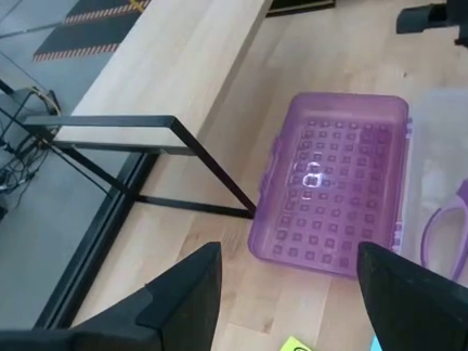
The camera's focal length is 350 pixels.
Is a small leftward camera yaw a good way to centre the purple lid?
no

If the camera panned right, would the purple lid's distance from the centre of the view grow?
no

